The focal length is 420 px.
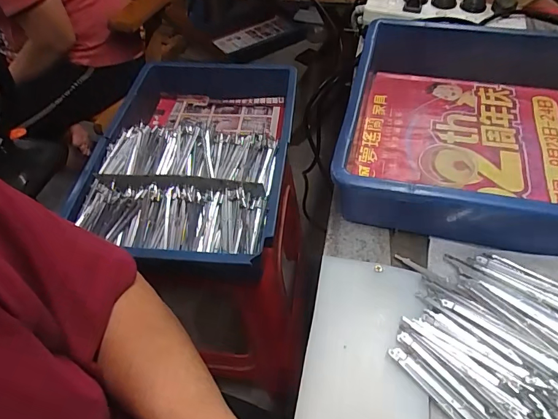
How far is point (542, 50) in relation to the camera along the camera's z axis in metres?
0.49

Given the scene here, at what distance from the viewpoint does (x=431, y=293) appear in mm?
349

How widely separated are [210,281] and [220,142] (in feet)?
0.71

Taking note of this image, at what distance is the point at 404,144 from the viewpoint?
47.1 centimetres

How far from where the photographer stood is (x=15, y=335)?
207 mm

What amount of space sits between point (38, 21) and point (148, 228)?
55.2 cm

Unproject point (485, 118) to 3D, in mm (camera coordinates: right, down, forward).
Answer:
(243, -107, 491)

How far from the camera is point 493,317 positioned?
0.32 m

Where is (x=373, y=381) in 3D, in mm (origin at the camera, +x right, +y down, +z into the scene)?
(70, 128, 310)

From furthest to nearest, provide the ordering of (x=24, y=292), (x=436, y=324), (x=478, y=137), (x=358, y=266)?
(x=478, y=137)
(x=358, y=266)
(x=436, y=324)
(x=24, y=292)

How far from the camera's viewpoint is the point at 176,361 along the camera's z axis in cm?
28.6

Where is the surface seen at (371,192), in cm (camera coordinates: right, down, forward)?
(7.9, -1.4, 35.4)

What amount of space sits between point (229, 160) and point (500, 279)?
0.40 metres

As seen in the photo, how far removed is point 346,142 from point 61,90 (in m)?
0.78

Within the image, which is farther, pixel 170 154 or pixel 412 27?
pixel 170 154

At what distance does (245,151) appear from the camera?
60.4 centimetres

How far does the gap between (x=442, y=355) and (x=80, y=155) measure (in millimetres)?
908

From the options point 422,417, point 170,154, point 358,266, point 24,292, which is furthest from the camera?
point 170,154

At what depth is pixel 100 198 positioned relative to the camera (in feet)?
1.83

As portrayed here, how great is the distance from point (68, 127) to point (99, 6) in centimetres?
27.0

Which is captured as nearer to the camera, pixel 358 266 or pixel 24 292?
pixel 24 292

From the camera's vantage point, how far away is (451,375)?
308 millimetres

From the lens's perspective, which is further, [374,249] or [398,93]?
[398,93]
